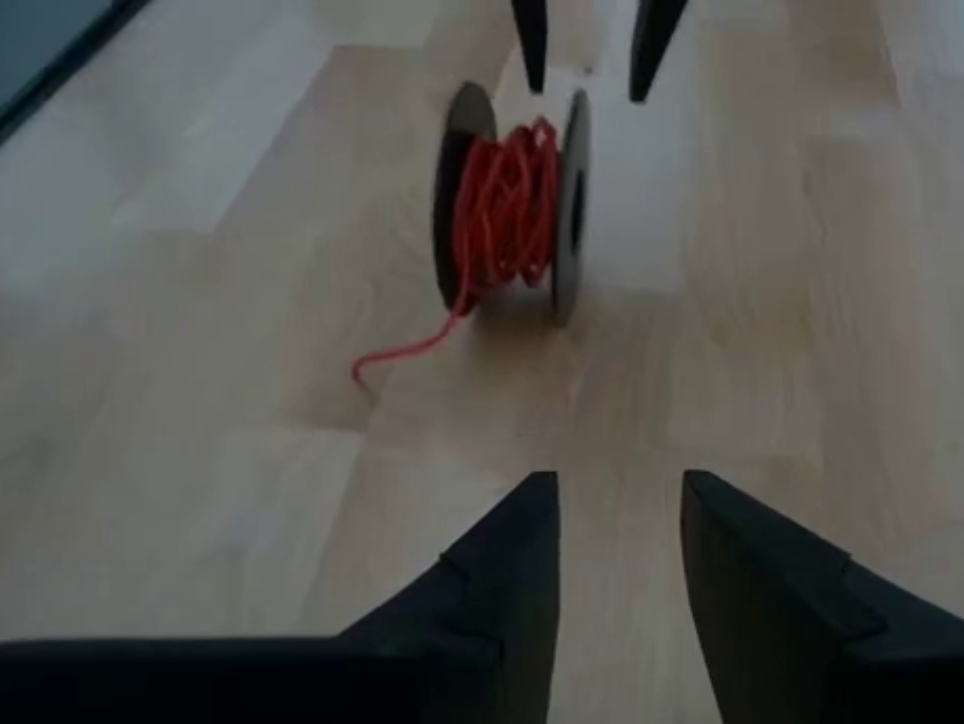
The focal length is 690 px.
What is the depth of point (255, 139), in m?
0.285
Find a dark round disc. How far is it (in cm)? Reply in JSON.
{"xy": [575, 158], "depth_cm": 19.0}
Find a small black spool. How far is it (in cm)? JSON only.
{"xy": [472, 123], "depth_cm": 19.2}
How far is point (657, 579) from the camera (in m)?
0.171
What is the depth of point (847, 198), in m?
0.251
